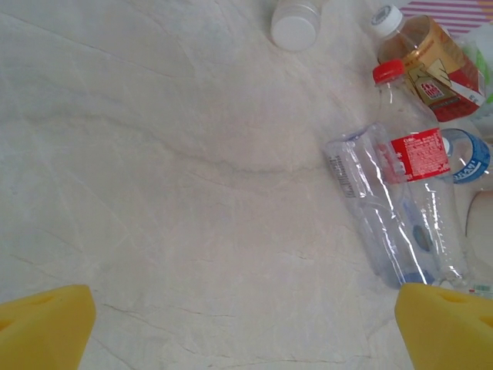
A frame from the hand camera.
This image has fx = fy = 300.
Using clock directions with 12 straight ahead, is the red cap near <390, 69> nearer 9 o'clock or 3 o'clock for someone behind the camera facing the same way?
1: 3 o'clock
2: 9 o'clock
1: 3 o'clock
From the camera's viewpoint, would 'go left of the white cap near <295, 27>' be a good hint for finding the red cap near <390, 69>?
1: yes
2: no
2: no
